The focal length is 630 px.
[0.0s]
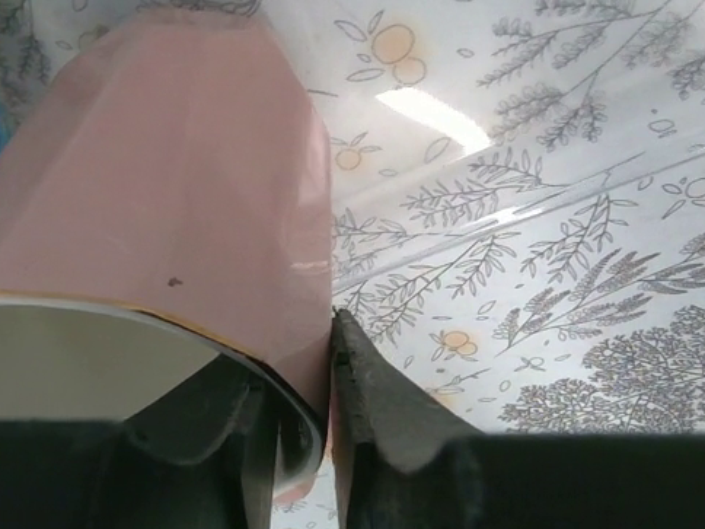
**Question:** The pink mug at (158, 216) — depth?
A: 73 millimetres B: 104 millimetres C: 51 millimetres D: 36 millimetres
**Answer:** B: 104 millimetres

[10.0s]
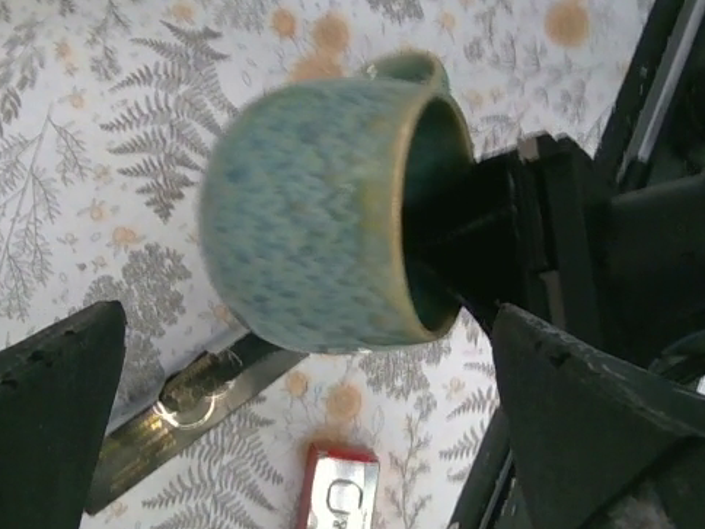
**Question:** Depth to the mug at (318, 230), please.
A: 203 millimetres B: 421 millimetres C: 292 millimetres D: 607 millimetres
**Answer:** A: 203 millimetres

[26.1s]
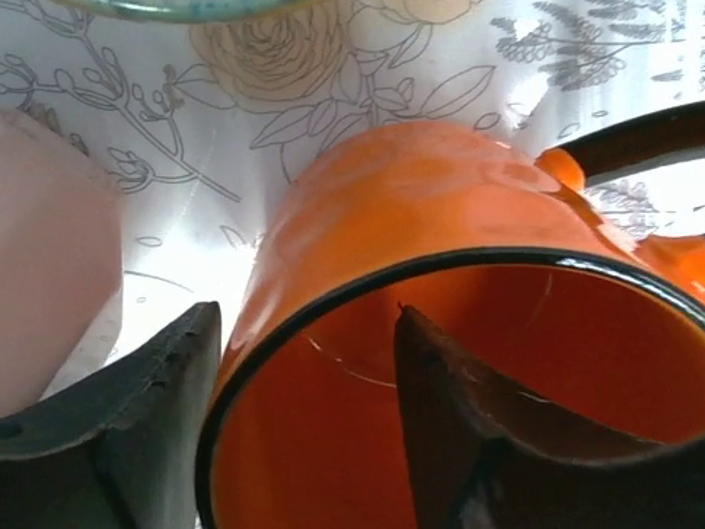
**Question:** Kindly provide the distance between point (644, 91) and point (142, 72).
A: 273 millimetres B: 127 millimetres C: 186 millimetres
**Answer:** B: 127 millimetres

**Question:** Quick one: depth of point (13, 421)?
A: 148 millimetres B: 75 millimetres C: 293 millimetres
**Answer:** B: 75 millimetres

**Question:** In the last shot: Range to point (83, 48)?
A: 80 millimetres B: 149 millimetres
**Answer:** B: 149 millimetres

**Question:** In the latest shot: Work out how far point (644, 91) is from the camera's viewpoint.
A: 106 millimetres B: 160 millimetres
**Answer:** B: 160 millimetres

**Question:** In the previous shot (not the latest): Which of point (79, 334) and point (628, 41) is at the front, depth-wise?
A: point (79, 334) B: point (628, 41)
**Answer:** A: point (79, 334)

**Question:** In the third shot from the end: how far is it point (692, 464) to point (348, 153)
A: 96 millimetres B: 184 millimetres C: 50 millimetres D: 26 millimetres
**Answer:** B: 184 millimetres

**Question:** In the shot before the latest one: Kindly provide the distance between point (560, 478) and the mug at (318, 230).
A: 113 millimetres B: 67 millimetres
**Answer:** A: 113 millimetres

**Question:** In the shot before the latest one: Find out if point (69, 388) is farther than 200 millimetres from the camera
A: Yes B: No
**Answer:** B: No

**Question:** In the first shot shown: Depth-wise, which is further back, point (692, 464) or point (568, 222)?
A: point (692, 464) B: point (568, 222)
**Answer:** B: point (568, 222)

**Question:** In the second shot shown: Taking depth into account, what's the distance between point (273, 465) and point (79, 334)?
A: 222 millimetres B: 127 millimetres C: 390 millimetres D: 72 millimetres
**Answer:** C: 390 millimetres

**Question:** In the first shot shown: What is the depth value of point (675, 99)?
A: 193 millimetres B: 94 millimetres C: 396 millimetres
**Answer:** A: 193 millimetres

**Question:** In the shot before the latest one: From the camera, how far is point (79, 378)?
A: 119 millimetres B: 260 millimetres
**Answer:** A: 119 millimetres

